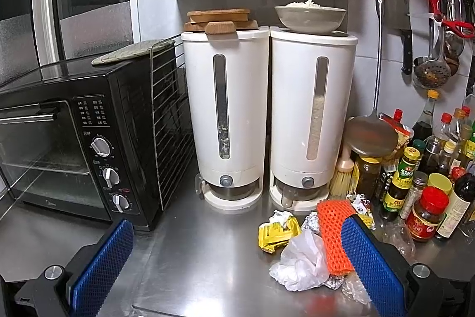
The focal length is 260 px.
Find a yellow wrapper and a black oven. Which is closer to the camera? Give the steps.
Yellow wrapper: at (275, 234), depth ≈ 47.0 cm
Black oven: at (72, 145), depth ≈ 42.1 cm
Depths: 42.1 < 47.0
Closer: black oven
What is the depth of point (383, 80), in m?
0.570
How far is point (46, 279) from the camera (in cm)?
6.1
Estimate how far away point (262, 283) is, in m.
0.414
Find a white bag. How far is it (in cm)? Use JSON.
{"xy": [300, 262], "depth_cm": 37.5}
